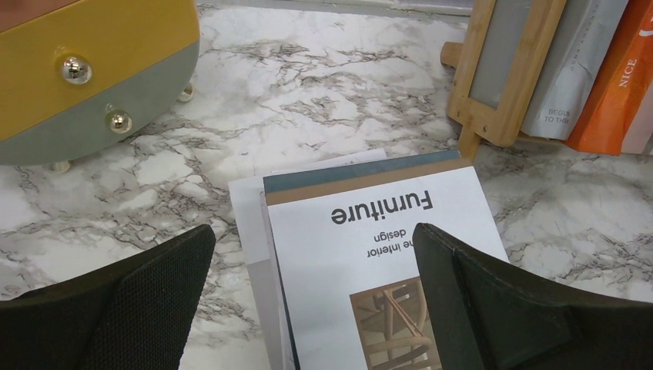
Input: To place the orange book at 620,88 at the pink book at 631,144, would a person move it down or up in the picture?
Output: down
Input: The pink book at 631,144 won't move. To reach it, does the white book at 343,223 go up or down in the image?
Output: up
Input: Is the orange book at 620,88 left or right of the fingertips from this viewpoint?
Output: right
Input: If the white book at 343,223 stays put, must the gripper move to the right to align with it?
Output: yes
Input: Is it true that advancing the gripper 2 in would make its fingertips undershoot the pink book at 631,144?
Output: yes
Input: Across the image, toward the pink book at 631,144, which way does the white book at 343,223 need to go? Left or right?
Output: right
